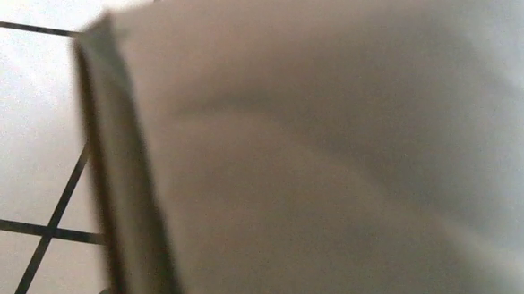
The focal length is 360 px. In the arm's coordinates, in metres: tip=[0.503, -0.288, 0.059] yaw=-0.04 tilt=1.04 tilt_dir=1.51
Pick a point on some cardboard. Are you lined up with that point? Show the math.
Cardboard: pixel (358, 153)
Where the gripper would land if lowered straight down: (285, 275)
Error right in the image ≈ 0.033 m
Error up in the image ≈ 0.050 m
Image right, in the arm's axes = (cos(yaw), sin(yaw)) = (cos(-0.04), sin(-0.04)) = (0.999, -0.040)
Image up, in the arm's axes = (-sin(yaw), cos(yaw)) = (0.040, 0.999)
Move = error right × image right + error up × image up = 0.033 × (0.999, -0.040) + 0.050 × (0.040, 0.999) = (0.035, 0.049) m
New position = tip + move = (0.503, -0.288) + (0.035, 0.049) = (0.538, -0.239) m
Length of the move = √(0.035² + 0.049²) = 0.060 m
Lined up (within 0.02 m)? 0.060 ≥ 0.02, so no
